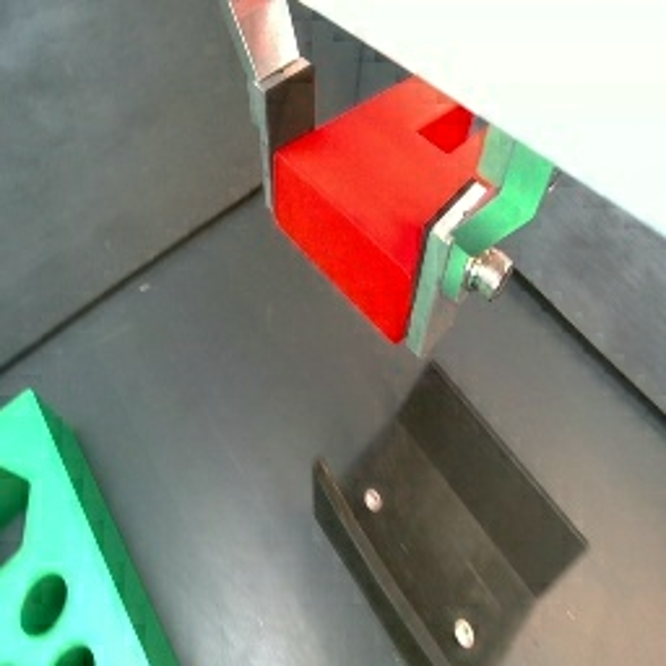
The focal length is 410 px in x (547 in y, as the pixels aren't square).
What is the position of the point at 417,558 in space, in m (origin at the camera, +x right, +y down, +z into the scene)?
(0.057, 0.103, 0.252)

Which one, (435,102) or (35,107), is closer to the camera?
(435,102)

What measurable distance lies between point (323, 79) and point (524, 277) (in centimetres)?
23.3

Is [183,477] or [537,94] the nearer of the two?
[537,94]

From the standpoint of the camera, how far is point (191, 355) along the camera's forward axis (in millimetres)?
315

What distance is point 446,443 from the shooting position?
10.62 inches

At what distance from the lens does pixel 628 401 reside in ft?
1.00

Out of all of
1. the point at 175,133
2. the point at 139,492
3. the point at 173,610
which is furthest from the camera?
the point at 175,133

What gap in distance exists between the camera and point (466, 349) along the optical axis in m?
0.32

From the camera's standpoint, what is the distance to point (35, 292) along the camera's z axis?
0.30 meters

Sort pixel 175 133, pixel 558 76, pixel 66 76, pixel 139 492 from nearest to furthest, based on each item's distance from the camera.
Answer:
1. pixel 558 76
2. pixel 139 492
3. pixel 66 76
4. pixel 175 133

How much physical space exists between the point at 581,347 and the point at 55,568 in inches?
14.60

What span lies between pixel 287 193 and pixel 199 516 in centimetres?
18.5

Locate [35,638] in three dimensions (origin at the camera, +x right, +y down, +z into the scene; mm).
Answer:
(-139, 109, 194)

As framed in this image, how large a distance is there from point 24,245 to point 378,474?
0.28m

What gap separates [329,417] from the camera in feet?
0.97

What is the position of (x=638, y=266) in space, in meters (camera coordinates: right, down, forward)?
(0.231, -0.038, 0.297)

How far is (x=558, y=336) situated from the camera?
1.073 ft

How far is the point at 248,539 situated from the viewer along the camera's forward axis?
261mm

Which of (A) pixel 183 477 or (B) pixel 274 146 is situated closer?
(B) pixel 274 146

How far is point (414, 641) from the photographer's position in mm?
193

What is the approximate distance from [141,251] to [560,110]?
1.093ft

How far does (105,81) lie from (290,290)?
185 millimetres
